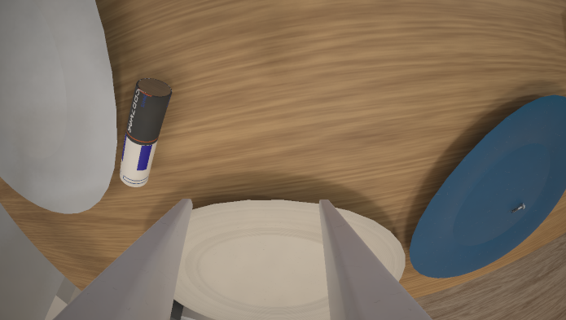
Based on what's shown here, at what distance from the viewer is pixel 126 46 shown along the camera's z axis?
11.6 centimetres

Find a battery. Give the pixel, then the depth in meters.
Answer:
(143, 129), 0.125 meters

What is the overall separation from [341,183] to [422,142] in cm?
6.2

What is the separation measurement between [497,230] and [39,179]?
0.478 meters

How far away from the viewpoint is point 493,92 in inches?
5.08

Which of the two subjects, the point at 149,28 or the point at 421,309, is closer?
the point at 421,309

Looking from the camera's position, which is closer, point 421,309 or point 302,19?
point 421,309

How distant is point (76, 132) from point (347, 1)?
7.48 inches

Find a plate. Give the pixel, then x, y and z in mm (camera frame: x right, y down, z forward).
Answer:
(267, 262), at (-14, 93, 220)

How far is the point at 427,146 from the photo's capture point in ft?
0.507

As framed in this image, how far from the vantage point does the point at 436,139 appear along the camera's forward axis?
0.151 meters

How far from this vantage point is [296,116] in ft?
0.470

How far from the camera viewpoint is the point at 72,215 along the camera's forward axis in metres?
0.203

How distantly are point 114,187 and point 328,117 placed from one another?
17.4 centimetres

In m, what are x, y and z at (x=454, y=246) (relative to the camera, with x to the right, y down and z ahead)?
(0.180, 0.092, 0.217)

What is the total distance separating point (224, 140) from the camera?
0.500ft

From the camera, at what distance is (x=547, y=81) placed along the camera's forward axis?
11.9cm

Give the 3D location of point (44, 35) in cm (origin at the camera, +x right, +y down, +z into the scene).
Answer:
(-15.7, -8.0, 10.1)
